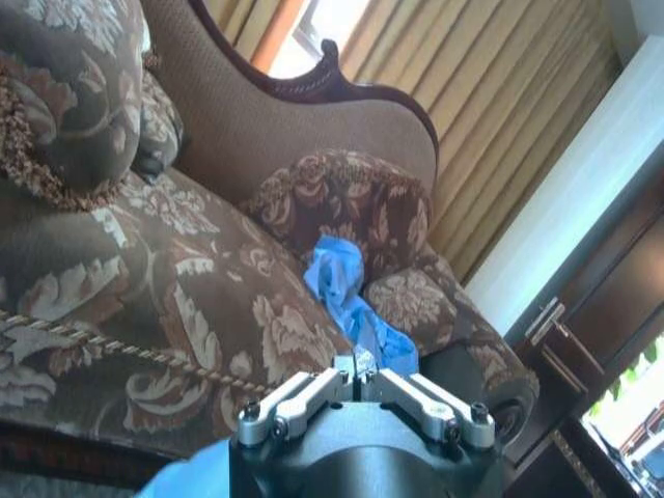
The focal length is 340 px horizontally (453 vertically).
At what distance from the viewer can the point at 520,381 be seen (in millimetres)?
1196

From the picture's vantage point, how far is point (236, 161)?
1326 mm

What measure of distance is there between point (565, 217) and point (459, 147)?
2.701ft

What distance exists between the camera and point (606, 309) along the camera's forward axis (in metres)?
2.021

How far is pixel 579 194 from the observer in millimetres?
2199

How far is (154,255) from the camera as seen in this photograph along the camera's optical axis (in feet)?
2.131

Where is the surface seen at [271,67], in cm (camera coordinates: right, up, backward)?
(-35.8, 75.6, -183.9)

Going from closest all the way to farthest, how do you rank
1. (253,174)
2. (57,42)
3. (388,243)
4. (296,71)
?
(57,42) < (253,174) < (388,243) < (296,71)

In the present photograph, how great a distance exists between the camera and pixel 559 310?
203.9 cm

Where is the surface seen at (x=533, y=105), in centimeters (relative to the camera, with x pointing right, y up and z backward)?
(157.2, 88.0, -267.7)

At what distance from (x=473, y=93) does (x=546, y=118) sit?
2.618 feet

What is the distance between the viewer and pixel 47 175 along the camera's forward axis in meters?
0.533

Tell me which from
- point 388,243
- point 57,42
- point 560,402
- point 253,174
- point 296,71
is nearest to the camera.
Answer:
point 57,42

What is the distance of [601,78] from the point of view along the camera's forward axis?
8.997 feet

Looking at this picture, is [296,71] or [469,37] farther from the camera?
[469,37]

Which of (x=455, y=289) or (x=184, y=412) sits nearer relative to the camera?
(x=184, y=412)

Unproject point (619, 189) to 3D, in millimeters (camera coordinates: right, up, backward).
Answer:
(1714, 285, -2029)

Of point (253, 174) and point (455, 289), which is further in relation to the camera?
point (455, 289)

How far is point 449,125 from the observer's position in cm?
250.2

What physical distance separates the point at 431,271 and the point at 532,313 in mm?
1092

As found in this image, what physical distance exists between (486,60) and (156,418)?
8.344 feet

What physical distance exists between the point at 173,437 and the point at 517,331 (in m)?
2.250

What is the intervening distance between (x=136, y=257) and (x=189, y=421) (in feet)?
0.816
